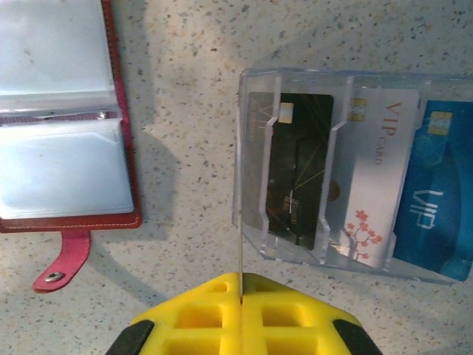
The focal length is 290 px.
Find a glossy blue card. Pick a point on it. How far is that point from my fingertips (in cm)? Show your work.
Where the fingertips would meet: at (241, 288), depth ≈ 9.3 cm
Glossy blue card: at (434, 222), depth ≈ 14.6 cm
Forward = object depth − fingertip depth = 14.6 − 9.3 = 5.3 cm
Right of the fingertips ≈ 9.9 cm
Down from the fingertips ≈ -1.3 cm
Distance = √(forward² + right² + down²) = √(5.3² + 9.9² + (-1.3)²) = 11.3 cm
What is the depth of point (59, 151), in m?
0.185
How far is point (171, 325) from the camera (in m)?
0.062
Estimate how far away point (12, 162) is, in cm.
18.7
